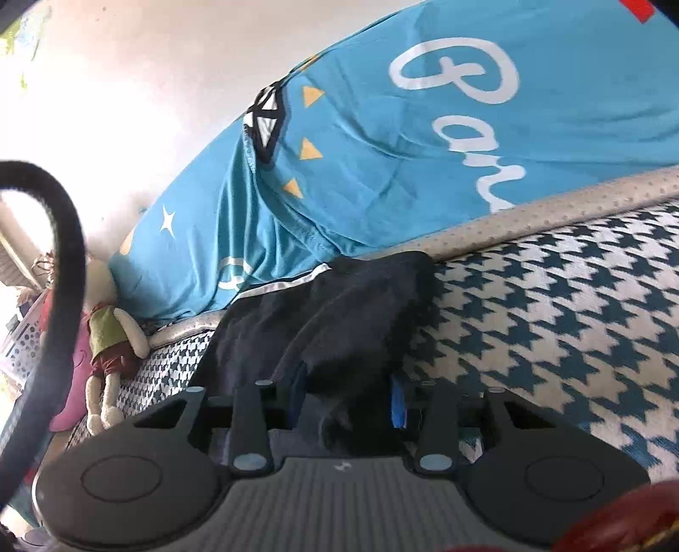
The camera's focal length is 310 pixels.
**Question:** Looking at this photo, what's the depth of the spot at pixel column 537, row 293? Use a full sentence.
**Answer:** In camera coordinates, the spot at pixel column 537, row 293 has a depth of 0.135 meters.

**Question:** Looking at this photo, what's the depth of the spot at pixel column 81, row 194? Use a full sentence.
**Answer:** In camera coordinates, the spot at pixel column 81, row 194 has a depth of 0.480 meters.

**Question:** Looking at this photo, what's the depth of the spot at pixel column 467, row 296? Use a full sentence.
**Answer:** In camera coordinates, the spot at pixel column 467, row 296 has a depth of 0.163 meters.

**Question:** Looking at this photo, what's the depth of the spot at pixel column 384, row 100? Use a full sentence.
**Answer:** In camera coordinates, the spot at pixel column 384, row 100 has a depth of 0.185 meters.

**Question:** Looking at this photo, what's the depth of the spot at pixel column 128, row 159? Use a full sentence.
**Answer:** In camera coordinates, the spot at pixel column 128, row 159 has a depth of 0.388 meters.

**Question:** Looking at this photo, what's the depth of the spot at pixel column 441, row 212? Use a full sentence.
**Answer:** In camera coordinates, the spot at pixel column 441, row 212 has a depth of 0.208 meters.

